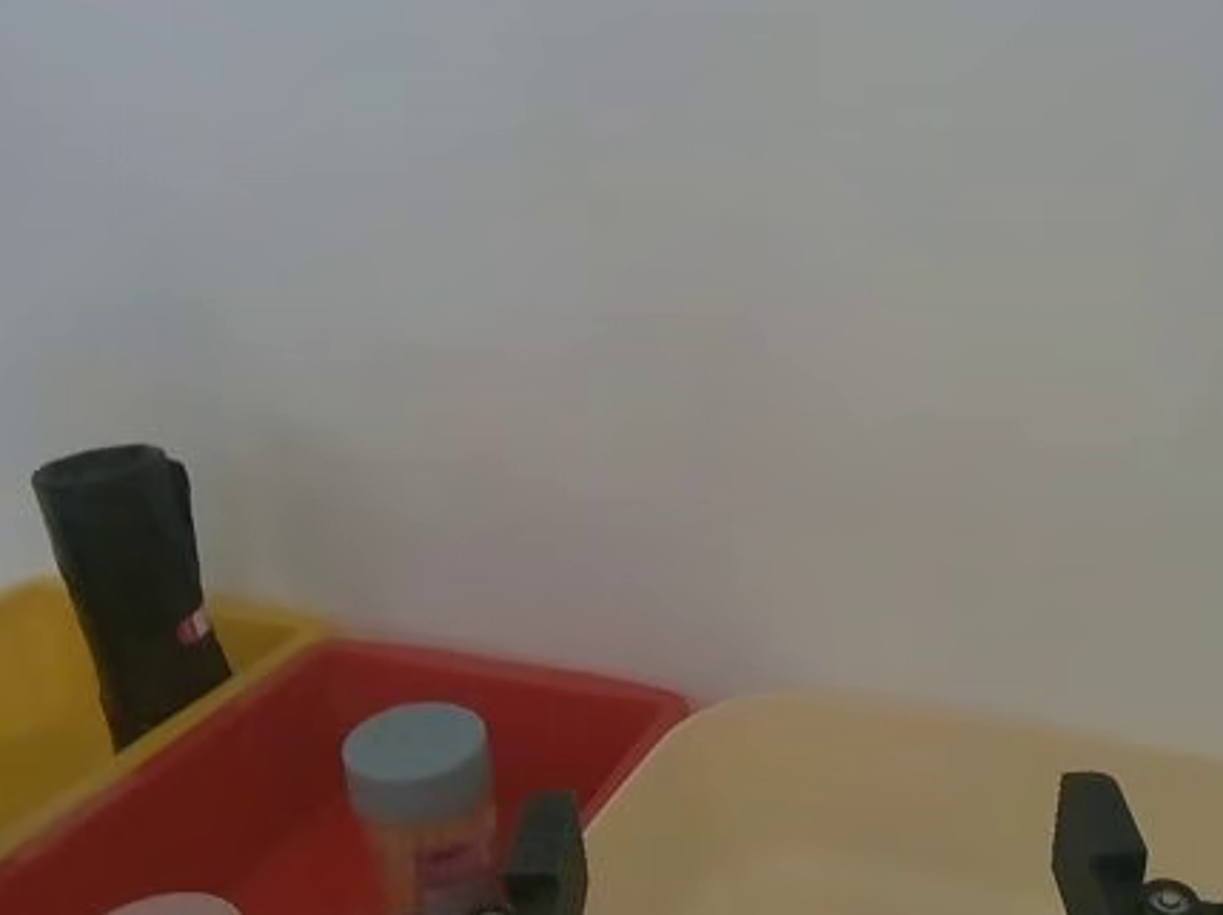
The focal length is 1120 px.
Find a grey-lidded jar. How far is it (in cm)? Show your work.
Pixel: (417, 762)
Edge pixels: (366, 824), (493, 806)
Apparent size = √((493 - 366)² + (824 - 806)²) = 128 px
Physical size ≈ 4.3 cm
Depth = focal length · physical size / apparent size = 1120 · 4.3 / 128 = 37.6 cm
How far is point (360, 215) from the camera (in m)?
0.430
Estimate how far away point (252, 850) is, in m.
0.454
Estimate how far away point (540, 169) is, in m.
0.398
